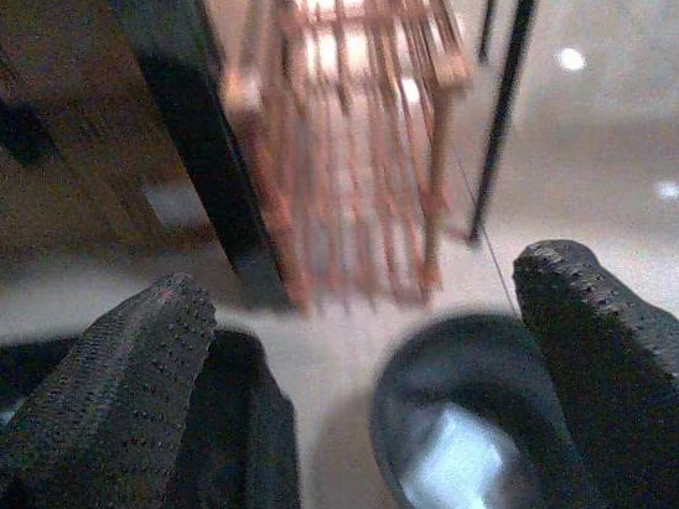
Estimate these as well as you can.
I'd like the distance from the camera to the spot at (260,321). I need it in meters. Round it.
The spot at (260,321) sits about 0.79 m away.
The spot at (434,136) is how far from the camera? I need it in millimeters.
Estimated at 530 mm.
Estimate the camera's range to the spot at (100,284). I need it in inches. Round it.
About 33 in.
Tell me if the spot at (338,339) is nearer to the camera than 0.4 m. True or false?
False.
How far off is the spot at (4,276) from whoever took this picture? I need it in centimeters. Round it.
It's about 88 cm away.
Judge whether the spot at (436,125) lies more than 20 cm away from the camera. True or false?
True.
